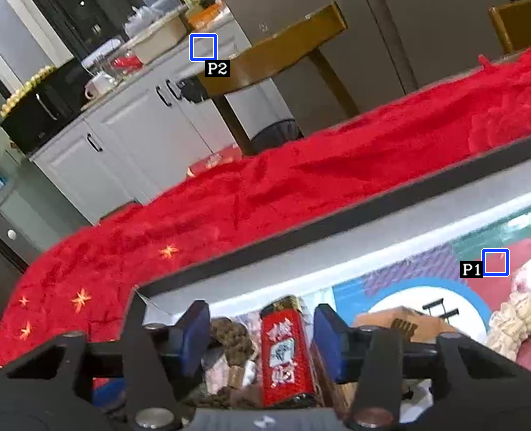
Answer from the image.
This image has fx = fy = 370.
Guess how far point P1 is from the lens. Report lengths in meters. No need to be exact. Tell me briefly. Close to 0.17 m.
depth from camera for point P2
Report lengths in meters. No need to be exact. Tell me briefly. Close to 1.45 m.
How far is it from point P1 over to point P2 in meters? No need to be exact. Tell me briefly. roughly 1.52 m
